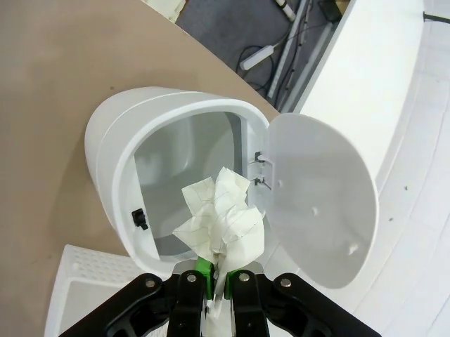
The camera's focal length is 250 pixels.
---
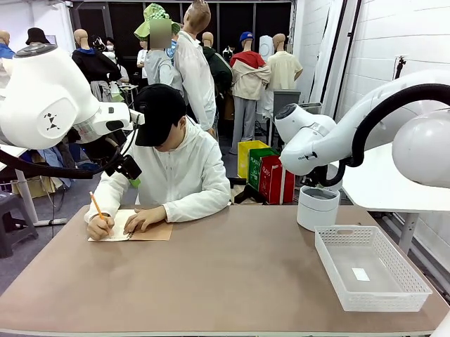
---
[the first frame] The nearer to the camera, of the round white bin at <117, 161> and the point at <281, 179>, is the round white bin at <117, 161>.
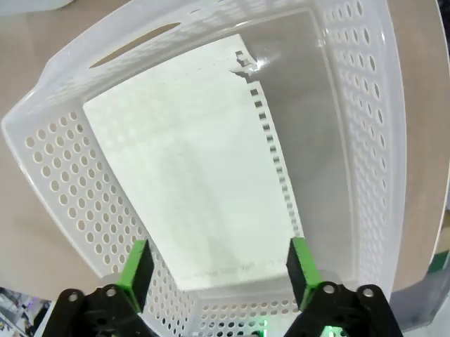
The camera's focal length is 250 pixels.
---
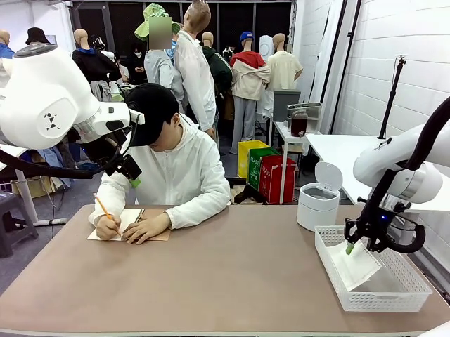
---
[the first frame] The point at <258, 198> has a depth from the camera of 22.0 cm.
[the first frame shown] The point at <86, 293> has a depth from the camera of 28.9 cm.
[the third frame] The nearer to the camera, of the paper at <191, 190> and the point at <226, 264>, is the paper at <191, 190>.
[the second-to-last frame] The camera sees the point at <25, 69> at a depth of 17.3 cm.
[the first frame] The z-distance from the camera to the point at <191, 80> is 28.7 cm.
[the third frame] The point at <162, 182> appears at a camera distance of 20.8 cm.
